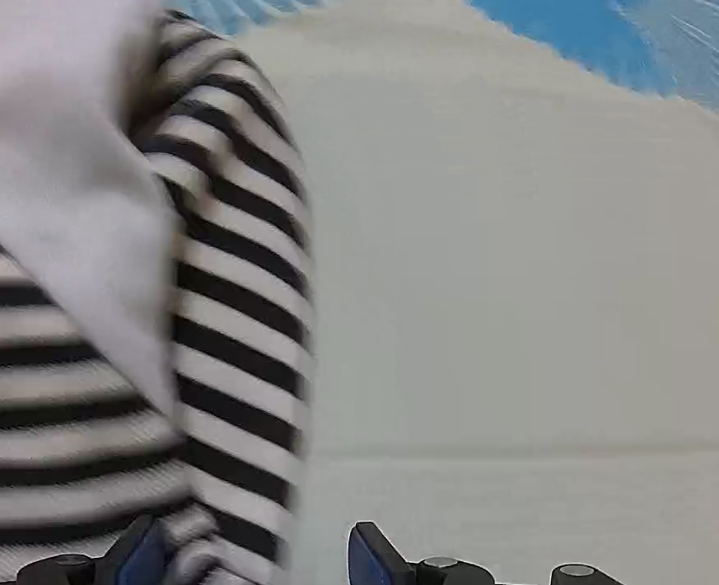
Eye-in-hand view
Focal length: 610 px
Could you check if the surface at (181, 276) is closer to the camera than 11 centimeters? No.
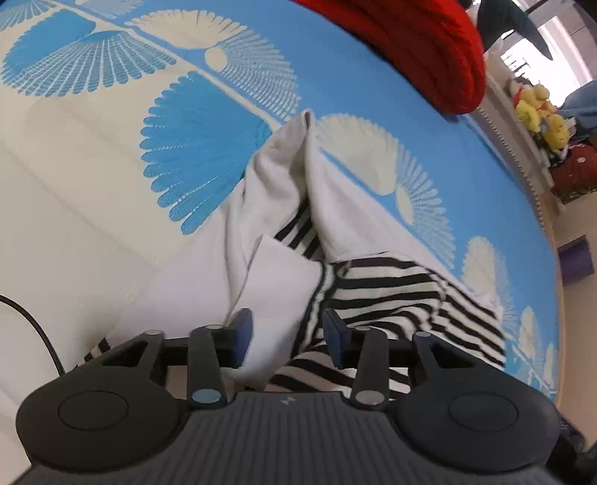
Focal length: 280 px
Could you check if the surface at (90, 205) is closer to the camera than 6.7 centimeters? No.
